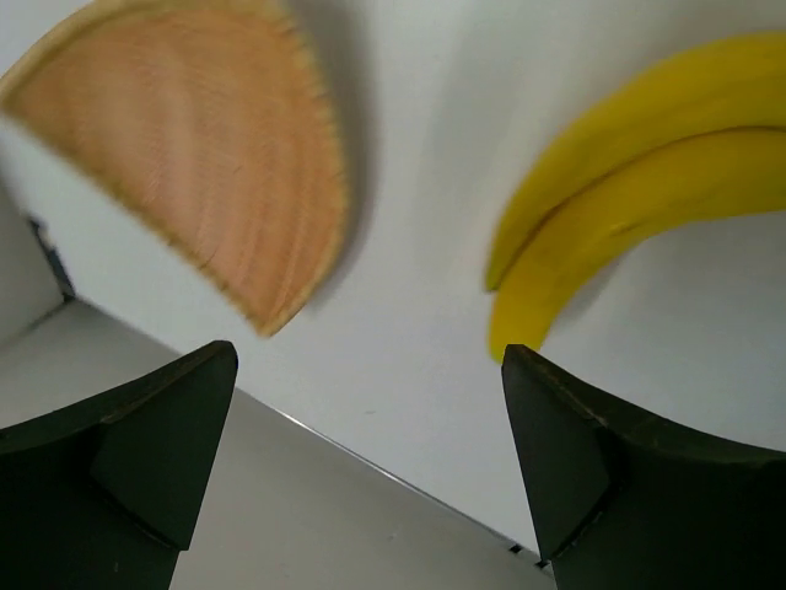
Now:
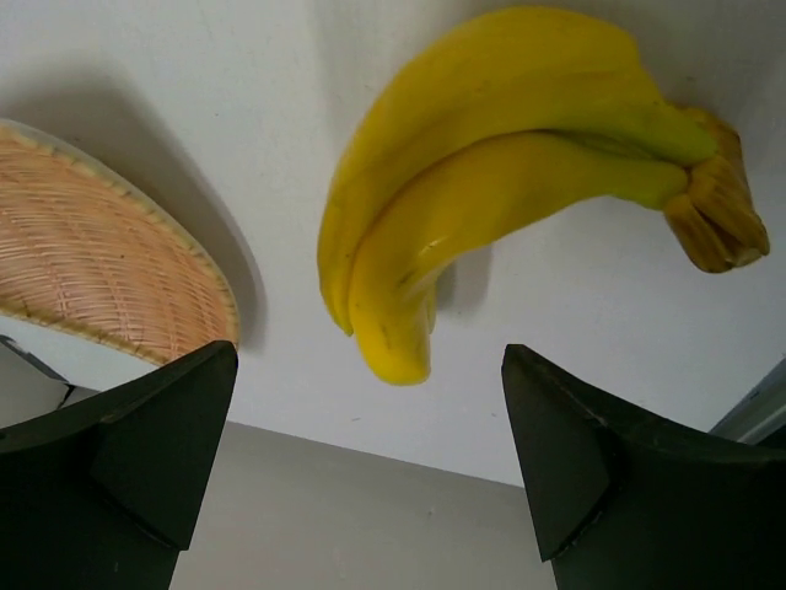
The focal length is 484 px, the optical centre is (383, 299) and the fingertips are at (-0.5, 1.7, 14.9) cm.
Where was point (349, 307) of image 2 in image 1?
[518, 261]
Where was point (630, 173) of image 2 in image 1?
out of view
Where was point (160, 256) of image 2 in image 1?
[283, 177]
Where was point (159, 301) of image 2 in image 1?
[249, 224]
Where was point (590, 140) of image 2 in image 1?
out of view
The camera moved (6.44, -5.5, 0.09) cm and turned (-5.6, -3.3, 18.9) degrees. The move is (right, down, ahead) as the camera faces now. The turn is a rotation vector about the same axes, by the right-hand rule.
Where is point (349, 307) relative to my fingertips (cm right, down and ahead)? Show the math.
Match in image 1: (518, 261)
Lens distortion: small
Corrected for the turn = (518, 261) rotated by (5.6, 3.3, -18.9) degrees = (522, 165)
Shift in x = 522 - 349 = 173 px
Pixels from centre = 522 - 383 = 139 px
Depth = (focal length * move right - pixels from centre * move ahead) / shift = (484 * 6.44 - 139 * 0.09) / 173 = (3116.96 - 12.51) / 173 = 3104.45 / 173 = 17.9 cm
Right of the camera = (x - centre x) * depth / focal length = (349 - 383) * 17.9 / 484 = -1.3 cm
Down from the camera = (y - centre y) * depth / focal length = (307 - 299) * 17.9 / 484 = 0.3 cm
Offset = (right, down, depth) - fingertips = (-1.3, 0.3, 17.9) - (-0.5, 1.7, 14.9) = (-0.8, -1.4, 3.0) cm
Between the fingers? no
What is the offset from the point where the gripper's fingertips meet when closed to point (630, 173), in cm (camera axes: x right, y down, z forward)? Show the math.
Match in image 1: out of view, so can't triangulate
Depth ~ 13.5 cm
Right of the camera = (x - centre x) * depth / focal length = (630 - 383) * 13.5 / 484 = 6.9 cm
Down from the camera = (y - centre y) * depth / focal length = (173 - 299) * 13.5 / 484 = -3.5 cm
Offset = (right, down, depth) - fingertips = (6.9, -3.5, 13.5) - (-0.5, 1.7, 14.9) = (7.4, -5.2, -1.4) cm
Between the fingers? no
